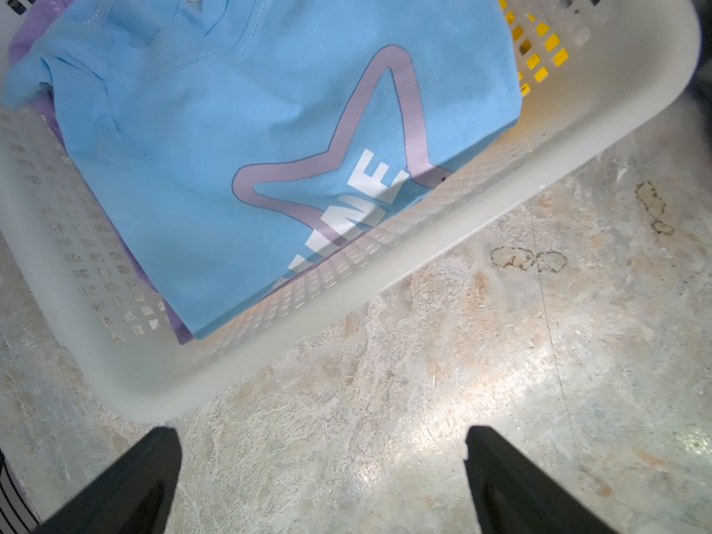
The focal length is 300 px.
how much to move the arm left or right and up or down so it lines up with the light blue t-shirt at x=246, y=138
Left: 4.9 centimeters, up: 7.1 centimeters

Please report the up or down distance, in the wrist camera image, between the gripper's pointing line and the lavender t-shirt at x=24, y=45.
Up: 12.0 centimeters

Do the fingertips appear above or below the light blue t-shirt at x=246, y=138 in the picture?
Below

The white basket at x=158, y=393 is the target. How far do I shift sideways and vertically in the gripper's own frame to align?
Left: 8.7 centimeters, down: 3.9 centimeters

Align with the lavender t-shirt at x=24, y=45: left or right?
Left

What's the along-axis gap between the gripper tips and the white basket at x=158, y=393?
5.2 centimeters

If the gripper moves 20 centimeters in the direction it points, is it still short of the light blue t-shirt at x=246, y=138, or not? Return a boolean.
False

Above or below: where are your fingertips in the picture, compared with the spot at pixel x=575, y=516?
Above

